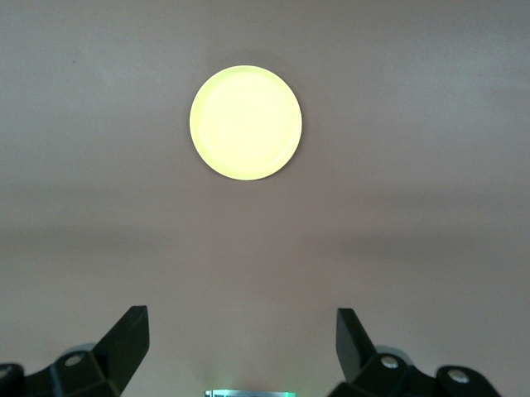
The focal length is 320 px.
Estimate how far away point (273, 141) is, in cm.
54.7
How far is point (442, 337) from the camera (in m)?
0.638
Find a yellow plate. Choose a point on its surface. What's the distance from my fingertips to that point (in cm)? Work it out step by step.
Where the fingertips would meet: at (246, 316), depth ≈ 16.4 cm
Yellow plate: at (245, 116), depth ≈ 53.8 cm
Forward = object depth − fingertip depth = 53.8 − 16.4 = 37.4 cm
Right of the fingertips ≈ -2.5 cm
Down from the fingertips ≈ -20.0 cm
Straight-line distance = √(forward² + right² + down²) = √(37.4² + (-2.5)² + (-20.0)²) = 42.5 cm
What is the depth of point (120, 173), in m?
0.571
